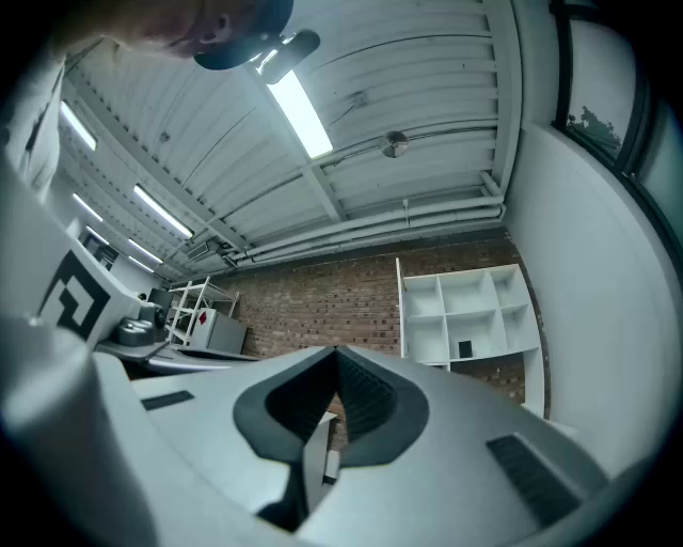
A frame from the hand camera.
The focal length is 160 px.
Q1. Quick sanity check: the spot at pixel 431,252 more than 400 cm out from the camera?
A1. No.

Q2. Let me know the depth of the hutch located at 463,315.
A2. That's 100 cm.

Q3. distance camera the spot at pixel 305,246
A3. It's roughly 205 cm from the lens.

